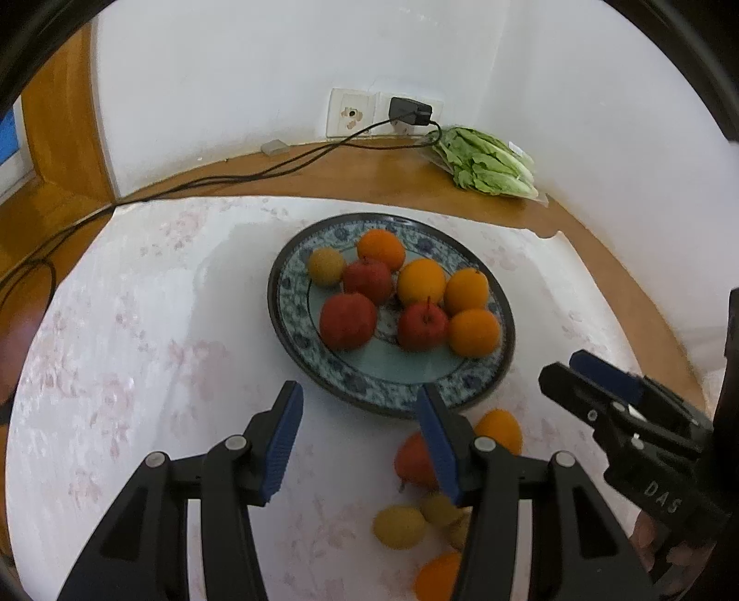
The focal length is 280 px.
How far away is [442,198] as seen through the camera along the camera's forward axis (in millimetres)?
335

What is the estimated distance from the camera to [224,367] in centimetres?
15.1

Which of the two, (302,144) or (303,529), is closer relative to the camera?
(303,529)

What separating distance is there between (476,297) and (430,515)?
5.29 inches

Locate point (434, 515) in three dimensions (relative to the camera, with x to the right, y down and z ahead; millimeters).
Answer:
(37, 95, 107)

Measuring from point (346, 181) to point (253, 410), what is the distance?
280 millimetres

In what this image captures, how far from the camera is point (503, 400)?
0.169 m

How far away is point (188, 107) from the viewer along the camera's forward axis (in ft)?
0.763

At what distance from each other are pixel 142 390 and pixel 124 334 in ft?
0.156

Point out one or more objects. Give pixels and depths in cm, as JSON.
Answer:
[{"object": "small yellow fruit", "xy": [325, 265], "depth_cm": 17.7}, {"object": "red apple", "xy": [412, 463], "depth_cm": 11.2}, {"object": "blue patterned plate", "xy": [370, 383], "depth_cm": 15.5}, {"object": "charger", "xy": [408, 111], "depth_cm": 37.3}]

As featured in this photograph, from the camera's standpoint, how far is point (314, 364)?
14.8 cm

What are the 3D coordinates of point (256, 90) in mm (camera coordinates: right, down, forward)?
(-133, -297, 270)

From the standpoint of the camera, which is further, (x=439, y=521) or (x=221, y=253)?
(x=221, y=253)

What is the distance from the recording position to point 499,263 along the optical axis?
0.261 m

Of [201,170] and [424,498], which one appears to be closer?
[424,498]

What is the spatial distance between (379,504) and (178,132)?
0.423 metres

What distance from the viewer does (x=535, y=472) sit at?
0.061m

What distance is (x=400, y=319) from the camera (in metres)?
0.164
